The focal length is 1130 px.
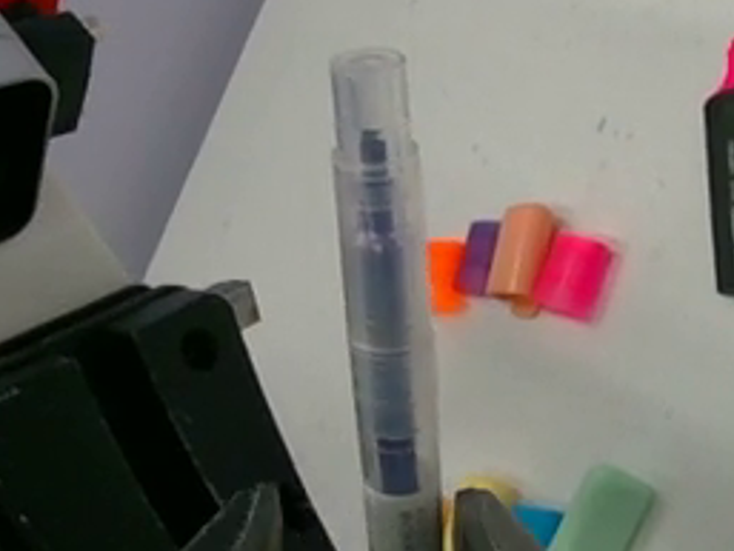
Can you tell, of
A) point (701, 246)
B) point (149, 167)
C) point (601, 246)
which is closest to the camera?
point (701, 246)

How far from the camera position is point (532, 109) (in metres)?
0.507

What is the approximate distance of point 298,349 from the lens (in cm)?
59.6

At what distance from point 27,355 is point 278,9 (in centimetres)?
58.5

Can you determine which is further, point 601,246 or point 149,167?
point 149,167

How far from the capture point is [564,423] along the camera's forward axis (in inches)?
16.94

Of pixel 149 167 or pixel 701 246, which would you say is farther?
pixel 149 167

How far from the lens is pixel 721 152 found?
39.4cm

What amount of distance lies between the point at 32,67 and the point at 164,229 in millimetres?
607

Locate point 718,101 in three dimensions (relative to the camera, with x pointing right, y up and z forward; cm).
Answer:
(12.5, 6.2, 40.1)

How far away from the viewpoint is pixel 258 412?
20.1 cm

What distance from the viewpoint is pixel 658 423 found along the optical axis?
39.6cm

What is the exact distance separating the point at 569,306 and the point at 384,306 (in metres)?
0.315

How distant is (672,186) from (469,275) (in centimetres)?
9.9

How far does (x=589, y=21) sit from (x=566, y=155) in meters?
0.064

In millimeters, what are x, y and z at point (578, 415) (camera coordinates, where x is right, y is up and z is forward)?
(81, -53, 426)

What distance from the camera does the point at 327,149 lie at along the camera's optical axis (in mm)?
636

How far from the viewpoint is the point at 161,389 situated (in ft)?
0.626

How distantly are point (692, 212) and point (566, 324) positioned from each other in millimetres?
67

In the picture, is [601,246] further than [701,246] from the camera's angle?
Yes

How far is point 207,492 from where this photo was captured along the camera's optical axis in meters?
0.190

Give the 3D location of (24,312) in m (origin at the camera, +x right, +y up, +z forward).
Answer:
(-0.061, -0.007, 0.201)

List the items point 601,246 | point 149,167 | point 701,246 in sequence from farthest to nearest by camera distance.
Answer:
1. point 149,167
2. point 601,246
3. point 701,246
